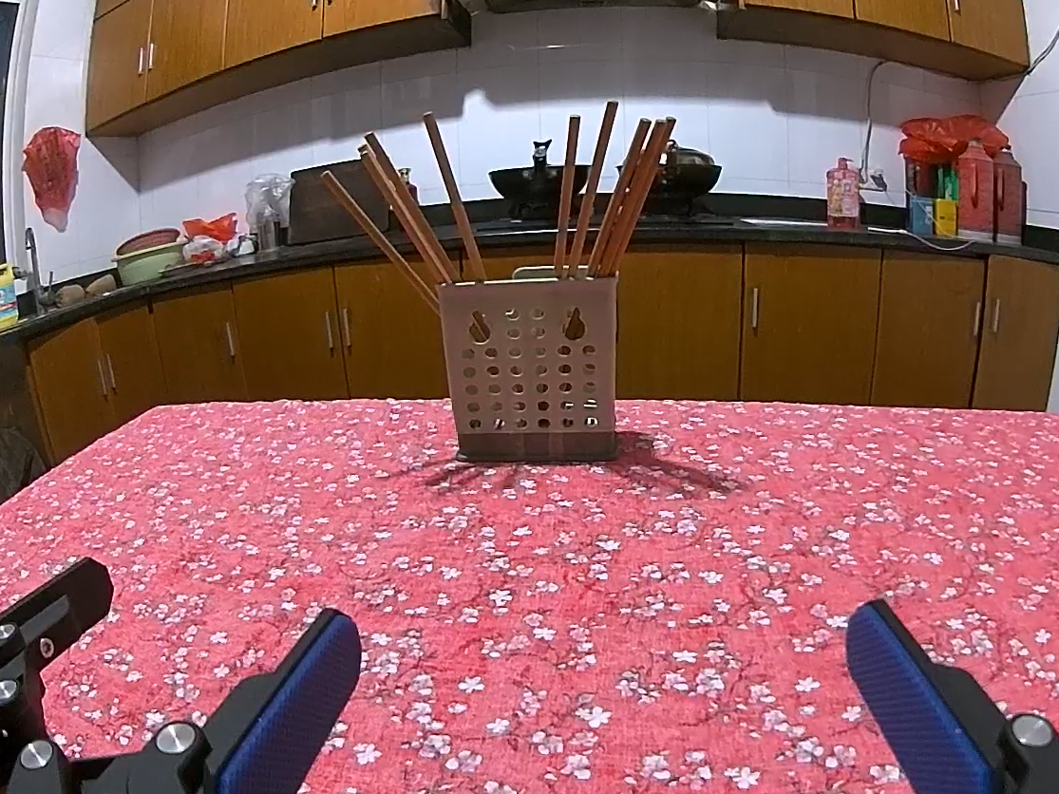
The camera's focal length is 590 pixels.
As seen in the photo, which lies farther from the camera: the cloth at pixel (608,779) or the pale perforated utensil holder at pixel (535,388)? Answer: It's the pale perforated utensil holder.
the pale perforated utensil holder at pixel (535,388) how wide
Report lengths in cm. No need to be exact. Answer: The pale perforated utensil holder at pixel (535,388): about 13 cm.
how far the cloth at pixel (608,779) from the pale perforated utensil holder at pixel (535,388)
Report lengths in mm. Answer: Estimated: 317 mm.
